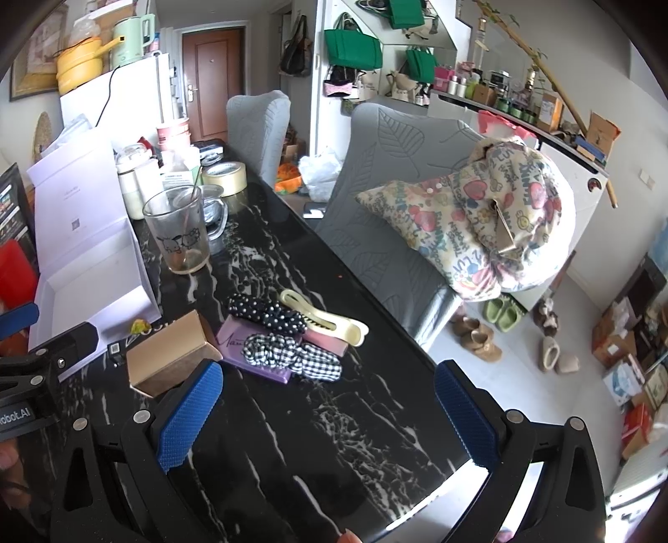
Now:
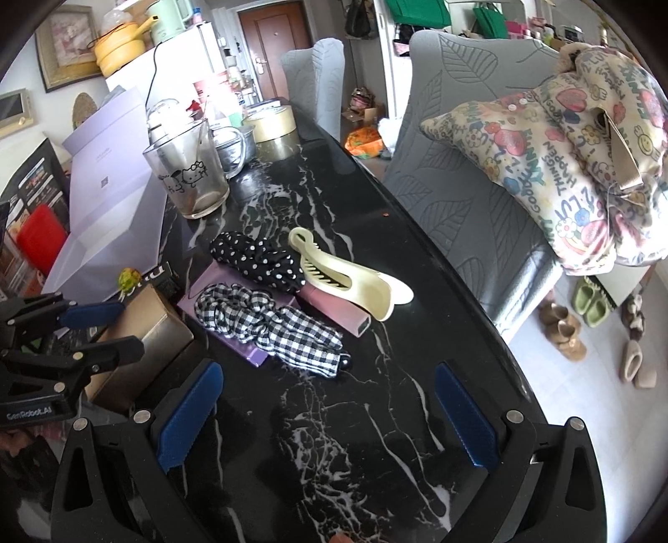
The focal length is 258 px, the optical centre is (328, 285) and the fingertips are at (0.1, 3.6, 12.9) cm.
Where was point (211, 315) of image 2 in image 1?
[262, 354]
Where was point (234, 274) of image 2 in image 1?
[251, 325]
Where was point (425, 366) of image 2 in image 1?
[384, 368]
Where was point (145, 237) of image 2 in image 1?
[148, 292]
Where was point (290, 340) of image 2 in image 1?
[314, 362]
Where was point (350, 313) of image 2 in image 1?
[336, 344]
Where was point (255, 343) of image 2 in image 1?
[290, 367]
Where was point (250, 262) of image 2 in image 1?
[272, 318]
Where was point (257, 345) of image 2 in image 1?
[292, 368]
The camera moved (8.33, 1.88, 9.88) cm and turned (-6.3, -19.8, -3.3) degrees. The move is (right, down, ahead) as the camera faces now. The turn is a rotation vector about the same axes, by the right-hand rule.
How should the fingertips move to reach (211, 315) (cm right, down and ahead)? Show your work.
Same point in image 1: (262, 354)
Lens distortion: small
Without the rotation = (262, 354) rotated by (6.3, 19.8, 3.3) degrees = (350, 321)
Disparity in x = 350 - 211 = 139 px
Pixels from centre = 350 - 328 = 22 px
Depth = (focal length * move right - pixels from centre * move ahead) / disparity = (258 * 8.33 - 22 * 9.88) / 139 = (2149.14 - 217.36) / 139 = 1931.78 / 139 = 13.9 cm
Right of the camera ~ -6.8 cm
Down from the camera ~ 1.8 cm
Offset = (right, down, depth) - fingertips = (-6.8, 1.8, 13.9) - (0.1, 3.6, 12.9) = (-6.9, -1.8, 1.0) cm
Would the fingertips close on that exact spot? no
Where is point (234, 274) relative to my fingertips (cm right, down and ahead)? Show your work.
Same point in image 1: (251, 325)
Lens distortion: small
Without the rotation = (251, 325) rotated by (6.3, 19.8, 3.3) degrees = (341, 293)
Disparity in x = 341 - 234 = 107 px
Pixels from centre = 341 - 328 = 13 px
Depth = (focal length * move right - pixels from centre * move ahead) / disparity = (258 * 8.33 - 13 * 9.88) / 107 = (2149.14 - 128.44) / 107 = 2020.7 / 107 = 18.9 cm
Right of the camera ~ -7.2 cm
Down from the camera ~ -0.8 cm
Offset = (right, down, depth) - fingertips = (-7.2, -0.8, 18.9) - (0.1, 3.6, 12.9) = (-7.3, -4.4, 6.0) cm
Would the fingertips close on that exact spot? no
